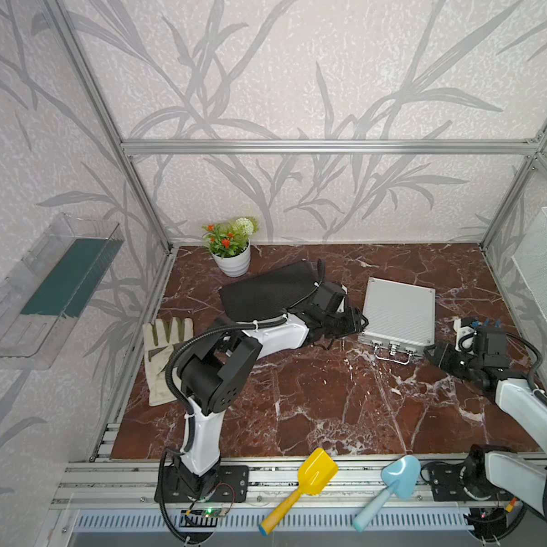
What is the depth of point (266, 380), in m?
0.91
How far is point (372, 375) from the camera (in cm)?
91.6
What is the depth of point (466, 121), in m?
0.93
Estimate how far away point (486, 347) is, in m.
0.70
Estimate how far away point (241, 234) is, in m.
1.07
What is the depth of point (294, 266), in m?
1.08
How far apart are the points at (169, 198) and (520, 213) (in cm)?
115.0
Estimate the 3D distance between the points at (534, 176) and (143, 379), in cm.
127.3
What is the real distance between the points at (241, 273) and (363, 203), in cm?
47.6
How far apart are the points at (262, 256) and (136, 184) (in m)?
0.45
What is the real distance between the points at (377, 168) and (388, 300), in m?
0.41
